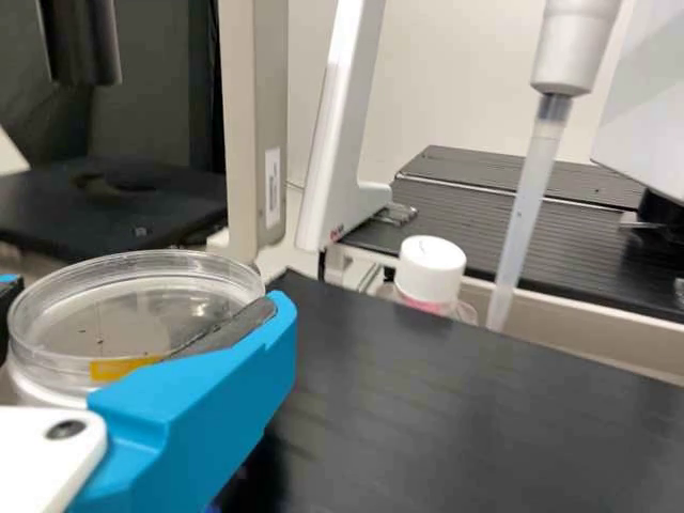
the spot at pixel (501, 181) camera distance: 24.4 in.
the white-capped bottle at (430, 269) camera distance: 11.1 in.
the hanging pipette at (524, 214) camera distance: 11.3 in.
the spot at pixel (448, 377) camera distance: 9.0 in.
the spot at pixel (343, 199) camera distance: 14.2 in.
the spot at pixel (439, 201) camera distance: 20.2 in.
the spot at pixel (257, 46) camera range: 10.7 in.
